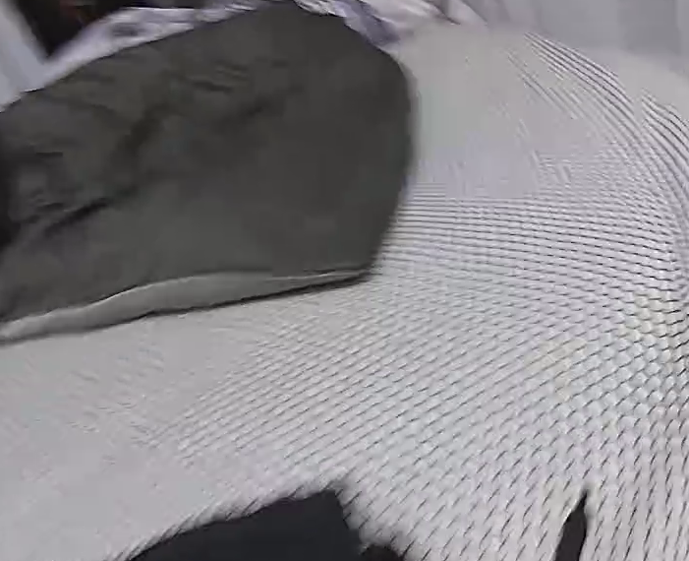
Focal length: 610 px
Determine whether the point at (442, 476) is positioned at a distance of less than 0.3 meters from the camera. yes
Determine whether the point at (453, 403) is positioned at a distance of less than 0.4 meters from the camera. yes
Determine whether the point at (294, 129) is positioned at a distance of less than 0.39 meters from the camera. no
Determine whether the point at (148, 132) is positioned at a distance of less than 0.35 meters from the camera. no
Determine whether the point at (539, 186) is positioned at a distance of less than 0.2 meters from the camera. no
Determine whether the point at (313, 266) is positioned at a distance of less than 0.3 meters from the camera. no
